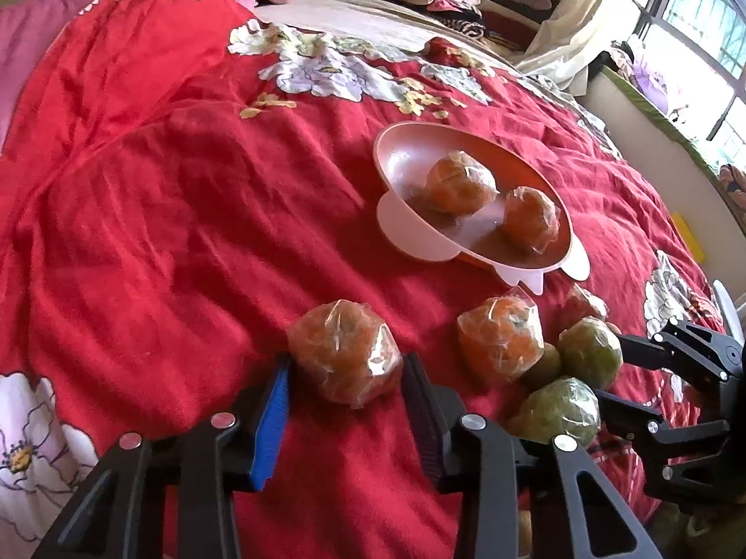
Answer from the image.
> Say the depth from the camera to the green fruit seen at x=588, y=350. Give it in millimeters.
127mm
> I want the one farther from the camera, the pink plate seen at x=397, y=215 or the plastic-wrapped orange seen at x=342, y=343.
The pink plate
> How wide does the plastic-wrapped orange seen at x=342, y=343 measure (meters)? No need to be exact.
0.03m
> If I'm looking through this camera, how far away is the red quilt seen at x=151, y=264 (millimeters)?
135mm
